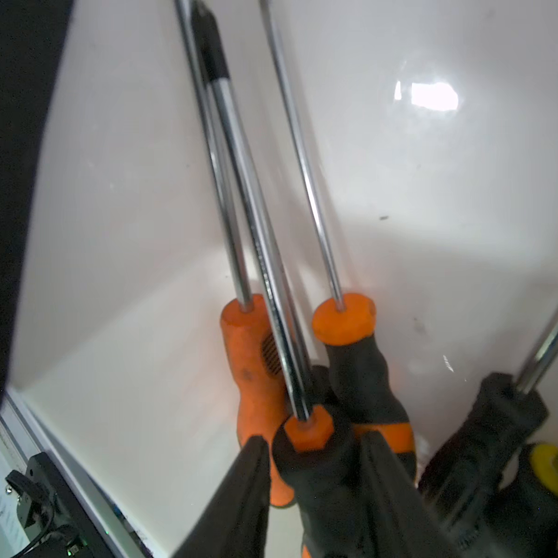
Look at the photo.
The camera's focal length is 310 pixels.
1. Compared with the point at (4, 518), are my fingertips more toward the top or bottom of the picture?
top
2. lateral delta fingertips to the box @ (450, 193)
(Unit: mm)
31 mm right
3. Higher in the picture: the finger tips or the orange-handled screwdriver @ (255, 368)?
the orange-handled screwdriver @ (255, 368)
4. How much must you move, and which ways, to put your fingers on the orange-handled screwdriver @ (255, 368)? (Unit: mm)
19 mm left, then 20 mm up, then 13 mm forward
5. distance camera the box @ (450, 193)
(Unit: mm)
~72 mm
